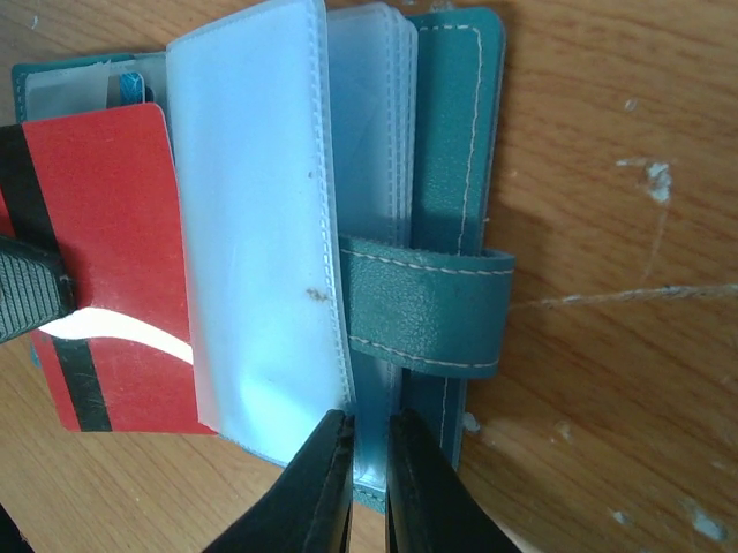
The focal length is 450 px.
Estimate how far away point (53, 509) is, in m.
0.19
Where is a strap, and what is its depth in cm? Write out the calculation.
Location: (429, 310)
Edges: (345, 302), (504, 317)
Size in pixels = sqrt((504 - 345)^2 + (317 - 302)^2) = 160 px
Physical size: about 2.9 cm
Distance = focal length * physical size / size in pixels = 450 * 2.9 / 160 = 8.2 cm
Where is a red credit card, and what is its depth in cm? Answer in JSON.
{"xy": [88, 190], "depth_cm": 11.1}
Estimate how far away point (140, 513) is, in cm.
15.6
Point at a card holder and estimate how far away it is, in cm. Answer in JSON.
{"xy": [288, 97], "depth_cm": 7.6}
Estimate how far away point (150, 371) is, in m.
0.12
